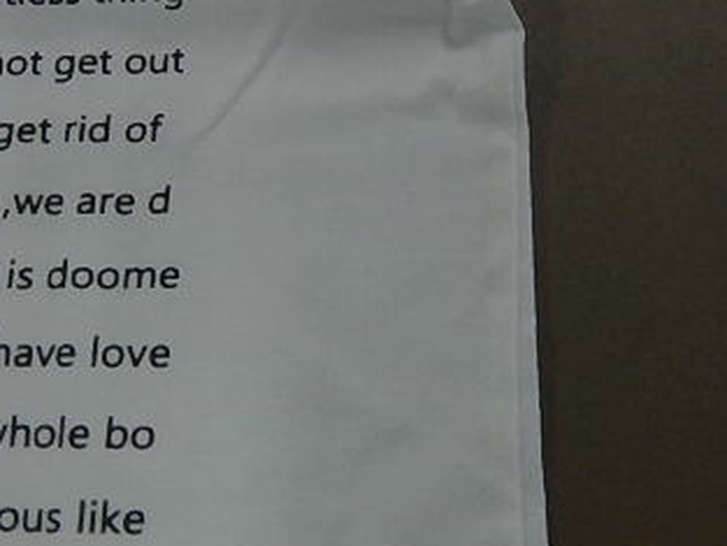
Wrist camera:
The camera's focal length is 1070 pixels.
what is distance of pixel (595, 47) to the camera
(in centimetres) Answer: I'd say 31.2 cm.
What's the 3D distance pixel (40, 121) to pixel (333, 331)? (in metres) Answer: Close to 0.111 m.
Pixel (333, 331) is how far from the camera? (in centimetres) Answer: 30.1 cm or so.
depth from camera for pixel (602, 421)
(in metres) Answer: 0.289 m, roughly.
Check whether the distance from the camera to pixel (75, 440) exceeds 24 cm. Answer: Yep
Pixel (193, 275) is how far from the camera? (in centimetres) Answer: About 30.9 cm from the camera.
